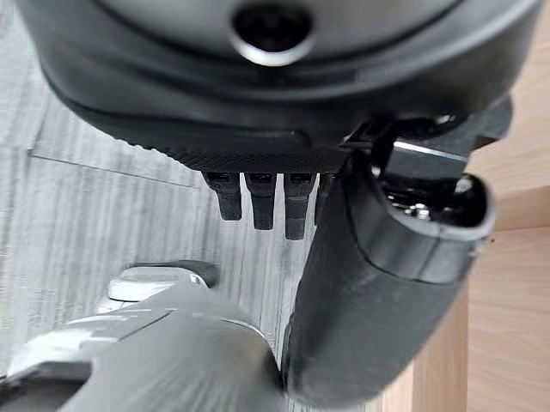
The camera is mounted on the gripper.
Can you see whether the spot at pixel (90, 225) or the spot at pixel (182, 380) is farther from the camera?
The spot at pixel (90, 225).
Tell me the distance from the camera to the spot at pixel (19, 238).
501 millimetres.
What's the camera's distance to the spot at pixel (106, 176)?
553 millimetres.
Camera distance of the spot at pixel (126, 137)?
60 millimetres.
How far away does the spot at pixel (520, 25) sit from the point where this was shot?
42 millimetres.
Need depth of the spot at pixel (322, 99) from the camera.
47 millimetres.
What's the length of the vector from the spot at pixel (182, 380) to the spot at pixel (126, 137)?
66 millimetres.
